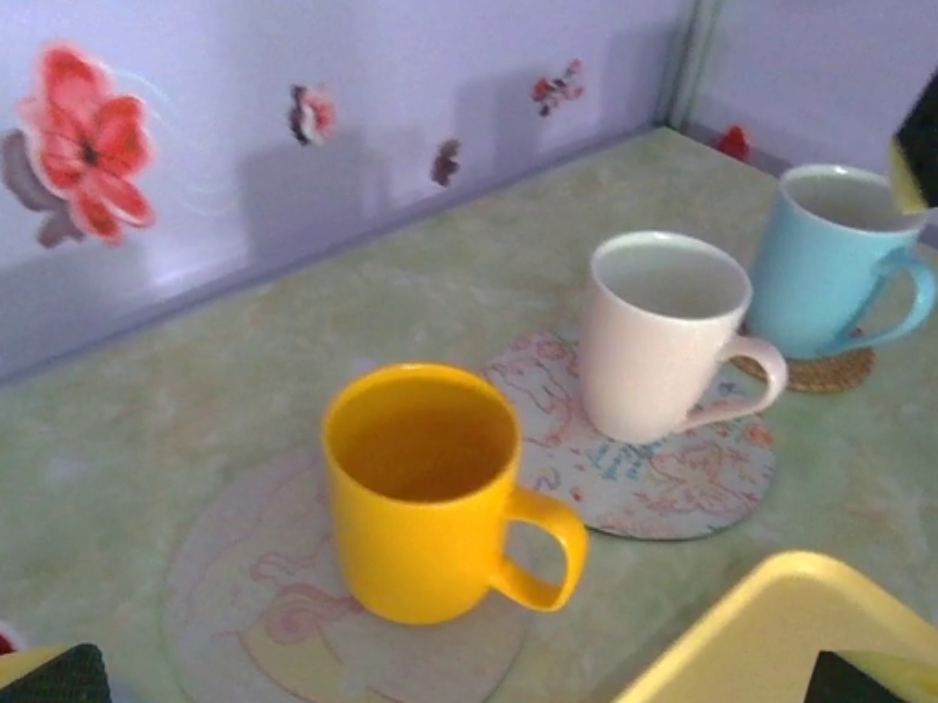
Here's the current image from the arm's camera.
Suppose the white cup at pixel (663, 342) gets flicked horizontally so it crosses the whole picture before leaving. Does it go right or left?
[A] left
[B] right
A
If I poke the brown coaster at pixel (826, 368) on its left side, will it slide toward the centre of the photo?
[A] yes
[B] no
B
